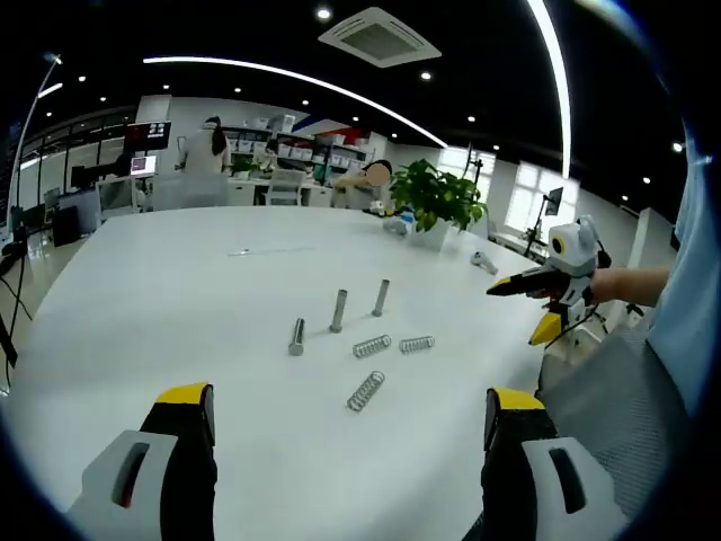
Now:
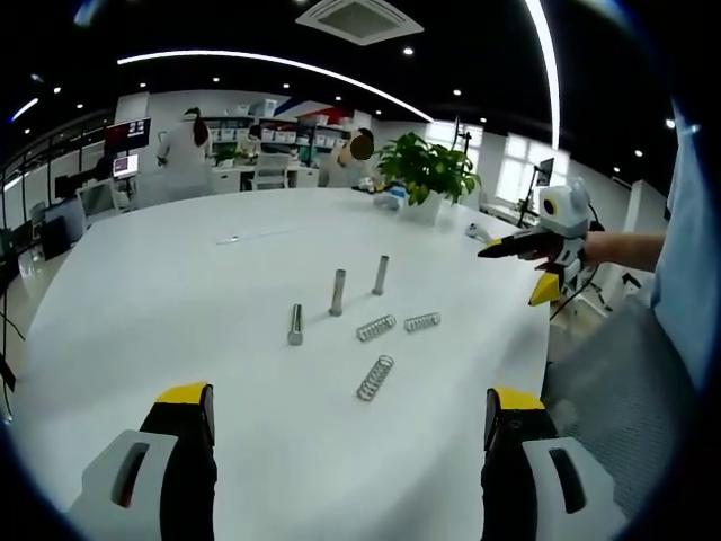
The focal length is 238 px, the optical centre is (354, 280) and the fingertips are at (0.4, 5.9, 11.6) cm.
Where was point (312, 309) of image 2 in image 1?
[314, 325]
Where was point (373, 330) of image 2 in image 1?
[369, 348]
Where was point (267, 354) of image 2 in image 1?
[267, 361]
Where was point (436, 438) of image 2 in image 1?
[429, 455]
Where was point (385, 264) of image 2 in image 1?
[386, 287]
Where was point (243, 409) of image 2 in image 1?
[242, 408]
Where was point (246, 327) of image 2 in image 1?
[250, 335]
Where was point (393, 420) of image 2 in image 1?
[381, 431]
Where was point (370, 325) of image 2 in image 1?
[366, 343]
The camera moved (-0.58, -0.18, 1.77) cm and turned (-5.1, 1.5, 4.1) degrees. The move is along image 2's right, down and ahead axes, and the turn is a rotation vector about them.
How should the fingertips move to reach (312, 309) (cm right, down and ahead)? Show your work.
In image 1: (314, 325)
Lens distortion: small
Without the rotation = (314, 325) rotated by (5.1, -1.5, -4.1) degrees = (311, 306)
Shift in y = 306 − 309 = -3 px, too small to triangulate
Depth by eye ≈ 29.3 cm
Right of the camera = (x − centre x) × depth / focal length = (312 − 354) × 29.3 / 238 = -5.2 cm
Down from the camera = (y − centre y) × depth / focal length = (309 − 280) × 29.3 / 238 = 3.6 cm
Offset = (right, down, depth) − fingertips = (-5.2, 3.6, 29.3) − (0.4, 5.9, 11.6) = (-5.6, -2.3, 17.7) cm
Is that point where the fingertips would close? no
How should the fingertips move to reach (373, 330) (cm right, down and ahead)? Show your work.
In image 1: (369, 348)
Lens distortion: small
Without the rotation = (369, 348) rotated by (5.1, -1.5, -4.1) degrees = (366, 325)
Shift in x = 366 − 373 = -7 px, too small to triangulate
Depth by eye ≈ 26.5 cm
Right of the camera ≈ 2.2 cm
Down from the camera ≈ 5.7 cm
Offset = (right, down, depth) − fingertips = (2.2, 5.7, 26.5) − (0.4, 5.9, 11.6) = (1.8, -0.2, 14.9) cm
Is that point where the fingertips would close? no
